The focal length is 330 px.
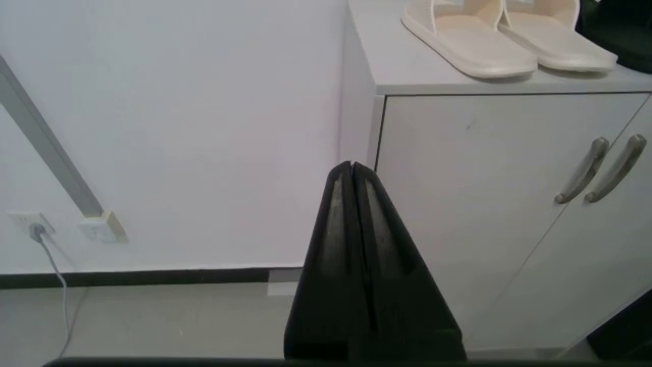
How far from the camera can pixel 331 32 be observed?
463 millimetres

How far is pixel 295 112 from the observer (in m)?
0.539

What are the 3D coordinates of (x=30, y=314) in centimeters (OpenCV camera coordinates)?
(-68.8, 30.0, 77.4)

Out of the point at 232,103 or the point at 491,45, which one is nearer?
the point at 491,45

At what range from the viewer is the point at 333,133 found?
0.564 metres

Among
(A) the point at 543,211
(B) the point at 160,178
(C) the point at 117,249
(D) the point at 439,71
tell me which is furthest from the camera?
(C) the point at 117,249

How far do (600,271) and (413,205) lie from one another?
0.325 metres

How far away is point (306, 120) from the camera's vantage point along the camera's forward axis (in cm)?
54.9

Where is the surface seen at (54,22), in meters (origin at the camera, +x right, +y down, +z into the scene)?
(-0.359, -0.221, 0.441)

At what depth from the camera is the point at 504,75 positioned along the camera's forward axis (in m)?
0.253

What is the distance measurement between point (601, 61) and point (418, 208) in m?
0.193

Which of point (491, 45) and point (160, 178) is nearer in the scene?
point (491, 45)

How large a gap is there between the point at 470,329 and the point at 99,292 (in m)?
0.842

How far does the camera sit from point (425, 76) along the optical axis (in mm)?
259

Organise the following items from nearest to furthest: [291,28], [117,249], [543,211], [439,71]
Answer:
[439,71] → [543,211] → [291,28] → [117,249]

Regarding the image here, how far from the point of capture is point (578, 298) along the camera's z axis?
49.5 cm

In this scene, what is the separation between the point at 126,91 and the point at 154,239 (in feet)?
1.140

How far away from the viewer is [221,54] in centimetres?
47.9

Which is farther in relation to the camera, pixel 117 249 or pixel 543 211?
pixel 117 249

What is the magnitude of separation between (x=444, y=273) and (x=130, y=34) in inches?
21.15

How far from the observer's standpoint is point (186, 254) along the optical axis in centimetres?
76.4

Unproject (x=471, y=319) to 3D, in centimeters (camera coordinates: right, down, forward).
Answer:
(24.5, 21.7, 53.8)

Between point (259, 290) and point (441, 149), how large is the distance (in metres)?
0.662
